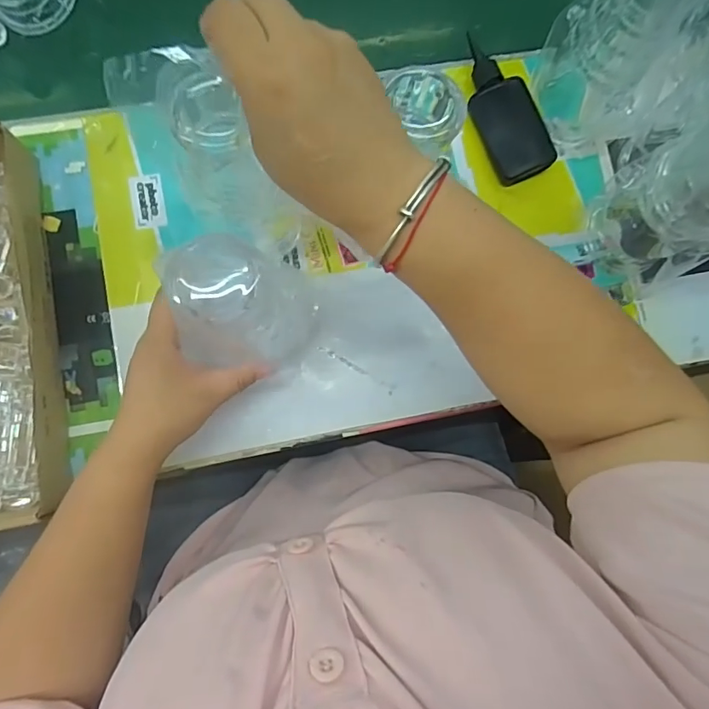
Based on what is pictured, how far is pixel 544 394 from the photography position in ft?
0.933

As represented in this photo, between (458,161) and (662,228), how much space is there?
19.0 cm

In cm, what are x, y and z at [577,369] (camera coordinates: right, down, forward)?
(12.3, 0.8, 26.6)

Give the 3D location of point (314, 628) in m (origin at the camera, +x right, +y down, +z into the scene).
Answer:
(-0.019, 0.128, 0.226)

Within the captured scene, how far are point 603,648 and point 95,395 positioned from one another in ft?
1.329

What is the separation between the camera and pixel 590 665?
0.634 ft

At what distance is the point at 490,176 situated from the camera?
46.0 cm

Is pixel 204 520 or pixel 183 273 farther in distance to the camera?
pixel 204 520

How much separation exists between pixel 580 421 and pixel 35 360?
38.9 centimetres

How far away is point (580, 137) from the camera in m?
0.473

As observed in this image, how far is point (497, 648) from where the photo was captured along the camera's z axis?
20.4 cm

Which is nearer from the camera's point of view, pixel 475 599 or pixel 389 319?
pixel 475 599

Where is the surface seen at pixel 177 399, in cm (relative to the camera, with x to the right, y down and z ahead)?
(-12.6, 3.2, 34.2)

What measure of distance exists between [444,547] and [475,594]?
0.099ft

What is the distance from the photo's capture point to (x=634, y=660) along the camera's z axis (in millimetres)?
191

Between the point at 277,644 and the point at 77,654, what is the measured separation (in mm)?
162

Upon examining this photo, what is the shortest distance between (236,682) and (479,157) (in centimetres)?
44.9

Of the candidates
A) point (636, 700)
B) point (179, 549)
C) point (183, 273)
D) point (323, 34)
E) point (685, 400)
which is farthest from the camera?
point (179, 549)

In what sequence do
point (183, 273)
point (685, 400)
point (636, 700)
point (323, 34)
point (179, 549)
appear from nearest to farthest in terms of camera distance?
point (636, 700) < point (323, 34) < point (685, 400) < point (183, 273) < point (179, 549)

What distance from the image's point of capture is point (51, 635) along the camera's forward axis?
0.973 ft

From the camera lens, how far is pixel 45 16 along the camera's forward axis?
444 millimetres

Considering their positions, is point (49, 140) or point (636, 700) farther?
point (49, 140)

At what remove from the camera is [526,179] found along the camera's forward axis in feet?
1.498
